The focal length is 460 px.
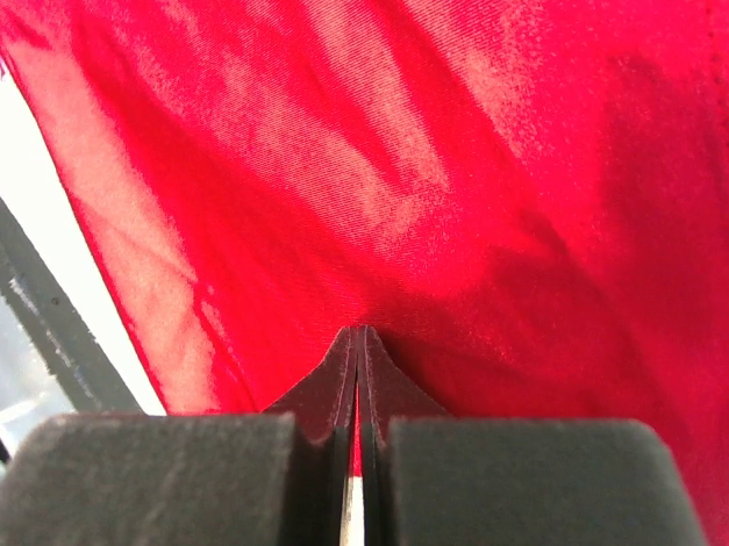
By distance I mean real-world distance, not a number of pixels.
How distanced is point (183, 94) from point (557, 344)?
6.06 inches

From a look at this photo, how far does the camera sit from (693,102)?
8.9 cm

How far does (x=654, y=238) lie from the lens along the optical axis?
10.5 centimetres

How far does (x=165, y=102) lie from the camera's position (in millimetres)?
175

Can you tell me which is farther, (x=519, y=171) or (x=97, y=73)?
(x=97, y=73)

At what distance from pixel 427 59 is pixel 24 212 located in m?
0.31

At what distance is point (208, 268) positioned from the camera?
0.19 metres

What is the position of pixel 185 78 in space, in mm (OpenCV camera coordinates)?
(-65, -71, 166)

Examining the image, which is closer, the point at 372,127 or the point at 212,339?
the point at 372,127

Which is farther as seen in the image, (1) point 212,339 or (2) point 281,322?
(1) point 212,339

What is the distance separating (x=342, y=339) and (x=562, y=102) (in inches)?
3.21

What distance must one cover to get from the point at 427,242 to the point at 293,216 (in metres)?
0.05

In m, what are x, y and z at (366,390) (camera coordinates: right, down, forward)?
(0.000, 0.024, 0.094)

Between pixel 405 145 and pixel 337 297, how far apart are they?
57 millimetres

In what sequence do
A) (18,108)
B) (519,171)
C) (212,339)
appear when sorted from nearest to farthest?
1. (519,171)
2. (212,339)
3. (18,108)

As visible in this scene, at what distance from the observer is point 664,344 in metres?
0.11

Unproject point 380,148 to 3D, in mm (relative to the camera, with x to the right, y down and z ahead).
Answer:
(5, -37, 134)

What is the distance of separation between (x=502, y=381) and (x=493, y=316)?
0.82 inches

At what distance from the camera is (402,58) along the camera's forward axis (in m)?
0.12

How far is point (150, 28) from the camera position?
0.17 metres

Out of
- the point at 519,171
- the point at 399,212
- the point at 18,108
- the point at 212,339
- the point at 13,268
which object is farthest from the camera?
the point at 13,268

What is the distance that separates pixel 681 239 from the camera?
10.2 cm

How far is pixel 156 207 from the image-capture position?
195 millimetres
